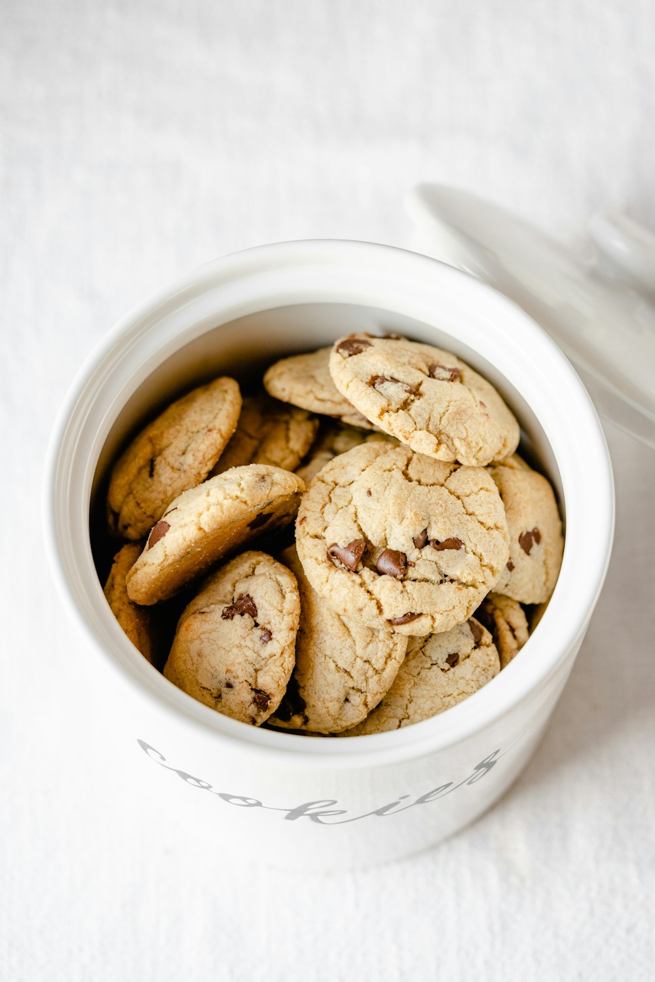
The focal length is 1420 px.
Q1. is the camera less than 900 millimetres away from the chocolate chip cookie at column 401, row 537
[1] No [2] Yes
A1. 2

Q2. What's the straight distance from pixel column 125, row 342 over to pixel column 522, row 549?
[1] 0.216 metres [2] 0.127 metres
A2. 2

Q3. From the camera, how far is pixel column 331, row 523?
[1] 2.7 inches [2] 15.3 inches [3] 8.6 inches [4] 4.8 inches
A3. 2

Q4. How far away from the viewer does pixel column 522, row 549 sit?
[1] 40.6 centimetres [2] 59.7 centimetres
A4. 1

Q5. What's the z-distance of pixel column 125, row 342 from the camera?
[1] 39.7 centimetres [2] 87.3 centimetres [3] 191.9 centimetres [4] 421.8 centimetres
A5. 1

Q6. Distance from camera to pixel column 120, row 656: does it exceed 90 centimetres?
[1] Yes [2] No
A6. 2

